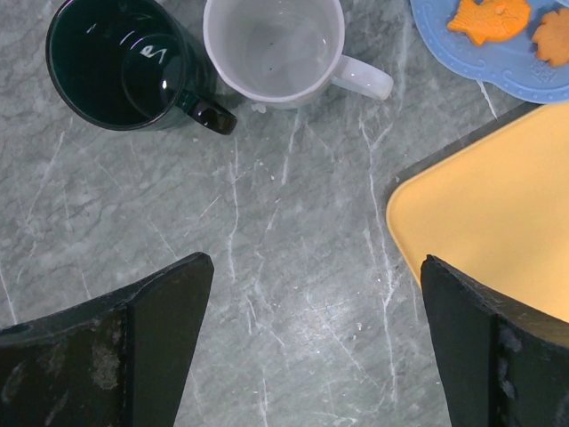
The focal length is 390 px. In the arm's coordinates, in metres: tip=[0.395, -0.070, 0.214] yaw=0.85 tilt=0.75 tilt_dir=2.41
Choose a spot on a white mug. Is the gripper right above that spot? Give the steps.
White mug: pixel (274, 39)
Where the gripper would land: (321, 204)
Offset right in the picture ≈ -0.039 m
Offset up in the picture ≈ 0.137 m
Picture right, in the arm's axes = (cos(yaw), sin(yaw)) = (cos(0.85), sin(0.85)) = (0.660, 0.751)
Picture up, in the arm's axes = (-sin(yaw), cos(yaw)) = (-0.751, 0.660)
Move = offset right × picture right + offset up × picture up = -0.039 × (0.660, 0.751) + 0.137 × (-0.751, 0.660) = (-0.129, 0.061) m
Target = tip + move = (0.395, -0.070) + (-0.129, 0.061) = (0.266, -0.009) m
Distance to move = √((-0.129)² + 0.061²) = 0.143 m
Lined up (within 0.02 m)? 0.143 ≥ 0.02, so no
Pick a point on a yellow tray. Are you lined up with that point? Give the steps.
Yellow tray: pixel (562, 209)
Where the gripper would land: (321, 204)
Offset right in the picture ≈ 0.222 m
Offset up in the picture ≈ -0.002 m
Picture right, in the arm's axes = (cos(yaw), sin(yaw)) = (cos(0.85), sin(0.85)) = (0.660, 0.751)
Picture up, in the arm's axes = (-sin(yaw), cos(yaw)) = (-0.751, 0.660)
Move = offset right × picture right + offset up × picture up = 0.222 × (0.660, 0.751) + (-0.002) × (-0.751, 0.660) = (0.148, 0.165) m
Target = tip + move = (0.395, -0.070) + (0.148, 0.165) = (0.543, 0.095) m
Distance to move = √(0.148² + 0.165²) = 0.222 m
Lined up (within 0.02 m)? 0.222 ≥ 0.02, so no
